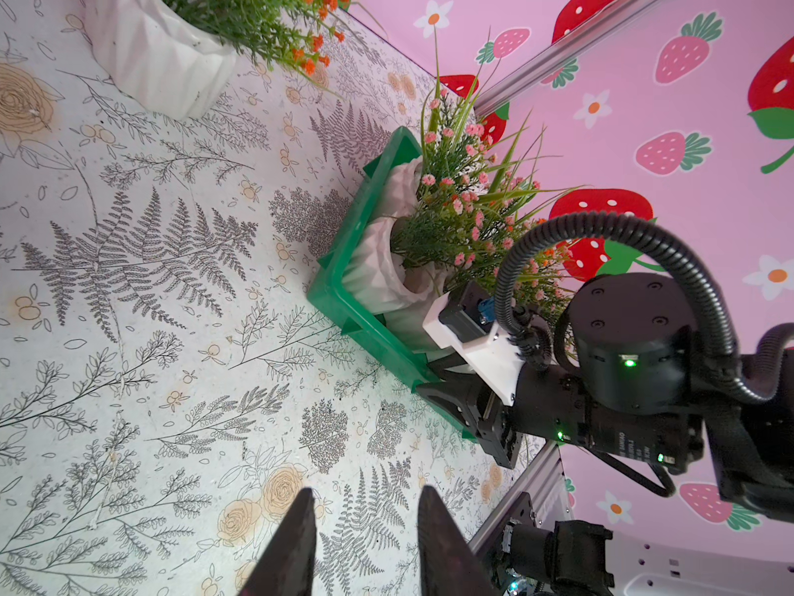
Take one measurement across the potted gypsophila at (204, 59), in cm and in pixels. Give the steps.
True span ≈ 16.2 cm
Edge pixels: (96, 59), (329, 59)
Span in the image = 329 − 96 = 233 px
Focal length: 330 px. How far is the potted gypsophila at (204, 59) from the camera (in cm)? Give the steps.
Depth = focal length × true span / span in the image = 330 × 16.2 / 233 = 22.9 cm
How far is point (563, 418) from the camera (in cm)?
24.1
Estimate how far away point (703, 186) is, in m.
0.543
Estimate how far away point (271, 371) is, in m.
0.291
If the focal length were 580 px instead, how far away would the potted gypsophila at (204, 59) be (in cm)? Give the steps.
Depth = focal length × true span / span in the image = 580 × 16.2 / 233 = 40.3 cm
